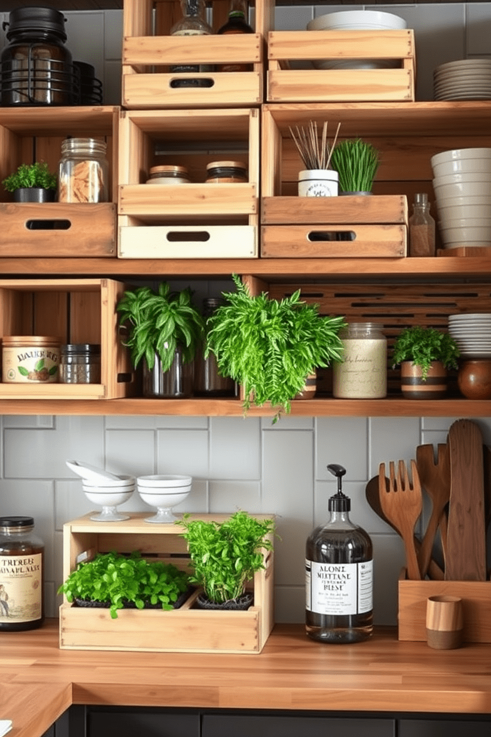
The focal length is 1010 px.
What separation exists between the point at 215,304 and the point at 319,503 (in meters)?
0.60

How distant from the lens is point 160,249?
2371 millimetres

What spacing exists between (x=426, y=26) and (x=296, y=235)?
0.74 metres

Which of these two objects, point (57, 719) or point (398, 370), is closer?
point (57, 719)

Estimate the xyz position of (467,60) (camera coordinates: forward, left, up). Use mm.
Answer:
(2410, -533, 738)

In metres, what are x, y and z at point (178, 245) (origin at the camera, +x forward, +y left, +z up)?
(2.36, 0.16, 0.29)

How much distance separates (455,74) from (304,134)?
40 centimetres

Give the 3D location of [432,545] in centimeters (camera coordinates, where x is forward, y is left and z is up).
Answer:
(257, -48, -45)

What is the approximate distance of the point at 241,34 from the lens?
7.86 feet

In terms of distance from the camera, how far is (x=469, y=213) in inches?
93.4

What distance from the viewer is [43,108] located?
8.04 feet

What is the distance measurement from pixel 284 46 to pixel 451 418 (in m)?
1.02

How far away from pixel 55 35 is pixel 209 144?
1.57 ft

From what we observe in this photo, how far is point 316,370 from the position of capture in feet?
8.47

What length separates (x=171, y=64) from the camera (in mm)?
2395

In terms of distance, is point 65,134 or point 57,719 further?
point 65,134

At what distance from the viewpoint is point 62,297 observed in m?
2.72

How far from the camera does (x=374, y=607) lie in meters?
2.64

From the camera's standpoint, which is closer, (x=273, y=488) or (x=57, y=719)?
(x=57, y=719)

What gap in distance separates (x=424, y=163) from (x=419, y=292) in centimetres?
33

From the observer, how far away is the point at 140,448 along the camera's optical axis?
273 cm
